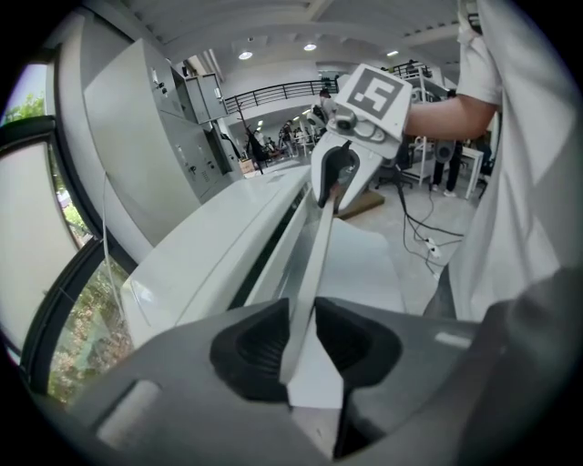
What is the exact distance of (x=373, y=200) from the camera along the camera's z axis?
170.0 cm

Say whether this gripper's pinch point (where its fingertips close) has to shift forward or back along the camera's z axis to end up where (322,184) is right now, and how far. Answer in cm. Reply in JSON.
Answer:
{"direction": "forward", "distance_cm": 8.4}

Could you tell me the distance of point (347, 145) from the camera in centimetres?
16.9

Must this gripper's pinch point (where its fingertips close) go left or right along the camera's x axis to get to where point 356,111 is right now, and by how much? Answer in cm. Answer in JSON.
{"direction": "right", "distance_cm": 6.0}

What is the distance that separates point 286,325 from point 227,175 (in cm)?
130.0

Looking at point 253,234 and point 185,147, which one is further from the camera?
point 185,147

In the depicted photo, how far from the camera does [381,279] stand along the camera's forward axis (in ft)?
1.053

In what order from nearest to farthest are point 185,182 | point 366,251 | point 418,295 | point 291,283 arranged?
point 291,283, point 366,251, point 185,182, point 418,295

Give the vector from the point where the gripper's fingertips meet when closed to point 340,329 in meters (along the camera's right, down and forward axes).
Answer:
(0.016, 0.003, -0.042)

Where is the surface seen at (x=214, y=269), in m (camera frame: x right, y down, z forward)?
(-0.075, 0.034, 0.108)

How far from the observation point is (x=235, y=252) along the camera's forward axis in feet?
0.399

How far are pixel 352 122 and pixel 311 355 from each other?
0.403 meters

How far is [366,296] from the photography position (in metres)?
0.302

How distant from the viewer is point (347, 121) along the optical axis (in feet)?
0.437

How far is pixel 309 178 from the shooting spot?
0.936 ft

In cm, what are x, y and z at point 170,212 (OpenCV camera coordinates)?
(-59.6, -8.9, 50.1)

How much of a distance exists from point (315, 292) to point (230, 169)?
1.209 m

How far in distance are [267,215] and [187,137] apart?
795mm

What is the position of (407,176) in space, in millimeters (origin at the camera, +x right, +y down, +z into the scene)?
(2106, -1084, 2166)

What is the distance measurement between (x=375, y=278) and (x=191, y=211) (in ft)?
2.474

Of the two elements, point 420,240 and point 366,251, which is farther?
point 420,240

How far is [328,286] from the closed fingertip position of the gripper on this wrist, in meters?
0.274

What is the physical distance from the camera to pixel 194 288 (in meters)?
0.095

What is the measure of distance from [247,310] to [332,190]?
0.690 feet

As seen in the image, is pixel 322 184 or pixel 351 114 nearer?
pixel 351 114

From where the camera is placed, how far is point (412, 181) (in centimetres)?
204.6

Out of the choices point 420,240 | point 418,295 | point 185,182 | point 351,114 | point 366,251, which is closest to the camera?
point 351,114
